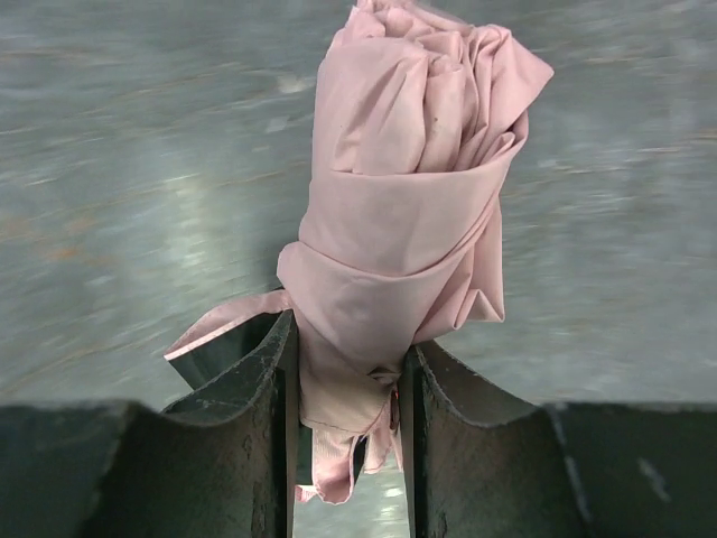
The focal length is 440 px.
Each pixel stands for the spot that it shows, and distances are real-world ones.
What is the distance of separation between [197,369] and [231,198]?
0.085m

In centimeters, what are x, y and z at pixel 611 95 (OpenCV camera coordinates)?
(12.0, -8.2, 20.5)

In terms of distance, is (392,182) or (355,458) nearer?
(392,182)

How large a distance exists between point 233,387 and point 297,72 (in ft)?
0.497

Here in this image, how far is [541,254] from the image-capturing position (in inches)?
8.80

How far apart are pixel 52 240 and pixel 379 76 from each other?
7.04 inches

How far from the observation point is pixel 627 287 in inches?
9.17

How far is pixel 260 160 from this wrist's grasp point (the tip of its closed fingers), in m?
0.094

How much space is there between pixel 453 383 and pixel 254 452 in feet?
0.129

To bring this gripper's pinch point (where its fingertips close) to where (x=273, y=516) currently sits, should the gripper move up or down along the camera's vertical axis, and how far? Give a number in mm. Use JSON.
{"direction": "down", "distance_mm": 34}

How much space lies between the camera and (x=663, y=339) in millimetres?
244

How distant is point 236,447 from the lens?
0.064 m

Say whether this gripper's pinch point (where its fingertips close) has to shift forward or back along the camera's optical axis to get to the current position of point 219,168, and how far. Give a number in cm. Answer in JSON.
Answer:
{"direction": "forward", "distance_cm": 4.9}

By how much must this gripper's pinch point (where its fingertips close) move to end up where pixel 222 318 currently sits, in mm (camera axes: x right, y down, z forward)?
(-47, 0, 12)

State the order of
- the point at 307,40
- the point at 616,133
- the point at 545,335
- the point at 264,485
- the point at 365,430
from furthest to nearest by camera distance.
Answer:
1. the point at 545,335
2. the point at 616,133
3. the point at 307,40
4. the point at 365,430
5. the point at 264,485

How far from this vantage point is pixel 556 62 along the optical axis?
19.9 centimetres

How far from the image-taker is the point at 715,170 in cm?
22.0

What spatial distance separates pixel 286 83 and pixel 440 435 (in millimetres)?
167

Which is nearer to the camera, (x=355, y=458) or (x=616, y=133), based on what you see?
(x=355, y=458)

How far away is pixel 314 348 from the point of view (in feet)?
0.425

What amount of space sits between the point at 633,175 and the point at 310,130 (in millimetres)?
161

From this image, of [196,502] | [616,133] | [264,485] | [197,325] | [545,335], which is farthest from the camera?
[545,335]

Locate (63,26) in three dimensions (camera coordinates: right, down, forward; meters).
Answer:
(-0.120, -0.100, 0.178)

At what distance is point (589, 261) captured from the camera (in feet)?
0.745

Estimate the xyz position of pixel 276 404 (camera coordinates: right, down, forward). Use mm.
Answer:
(-17, 28, 93)

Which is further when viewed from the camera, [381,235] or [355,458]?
[355,458]

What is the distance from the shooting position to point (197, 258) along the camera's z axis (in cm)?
20.9
